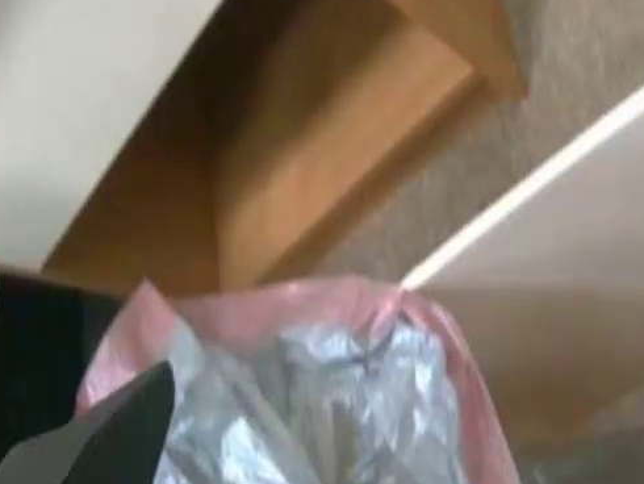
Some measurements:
Looking at this photo, is the point at (531, 300) farther from the camera than the point at (486, 121)? Answer yes or no. Answer: no
What's the range from the camera to the point at (308, 76), in inches? Answer: 27.3 inches
What is the distance between the camera and the point at (62, 207), in inches? Answer: 21.7 inches
Which sits in front relative to the camera, the point at (489, 301) or the point at (86, 122)? Answer: the point at (489, 301)
Distance of the point at (281, 382) from the lens, in inches? Answer: 11.6 inches
